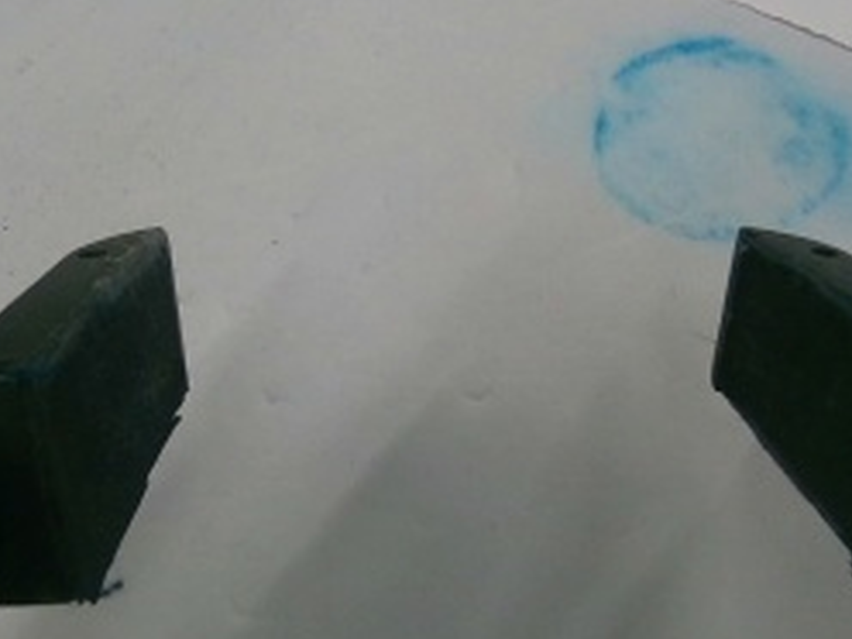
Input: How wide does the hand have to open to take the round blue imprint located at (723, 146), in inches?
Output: About 1.8 in.
